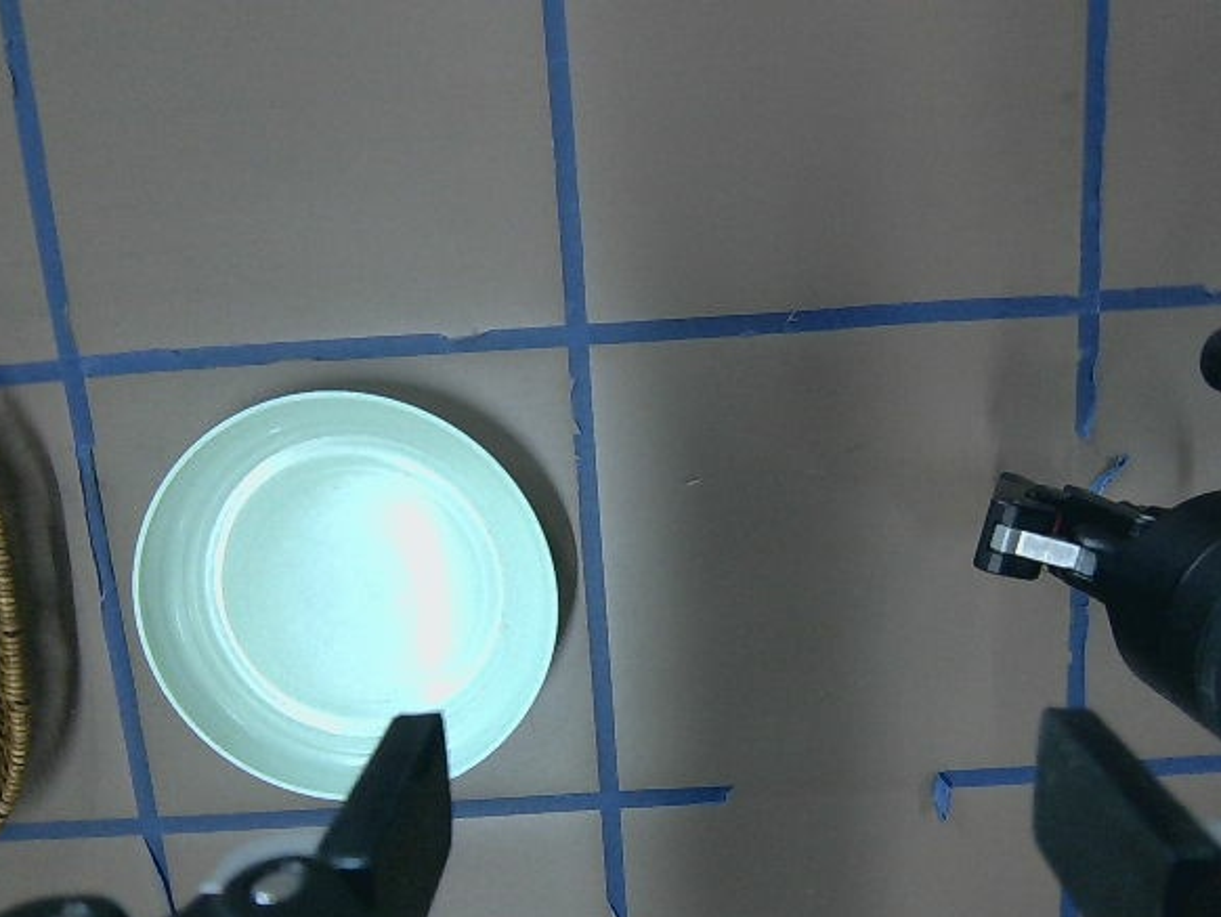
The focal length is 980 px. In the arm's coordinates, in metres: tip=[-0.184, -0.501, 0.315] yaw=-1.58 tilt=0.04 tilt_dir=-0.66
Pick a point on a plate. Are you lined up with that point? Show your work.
Plate: pixel (347, 567)
Spot straight below the gripper: (692, 466)
Offset right in the image: about -0.168 m
Offset up in the image: about -0.047 m
Image right, in the arm's axes = (cos(yaw), sin(yaw)) = (cos(-1.58), sin(-1.58)) = (-0.009, -1.000)
Image up, in the arm's axes = (-sin(yaw), cos(yaw)) = (1.000, -0.009)
Move = offset right * image right + offset up * image up = -0.168 * (-0.009, -1.000) + (-0.047) * (1.000, -0.009) = (-0.045, 0.168) m
Goal = tip + move = (-0.184, -0.501) + (-0.045, 0.168) = (-0.229, -0.333) m
Length of the move = sqrt((-0.045)^2 + 0.168^2) = 0.174 m
Lined up (within 0.02 m)? 0.174 >= 0.02, so no
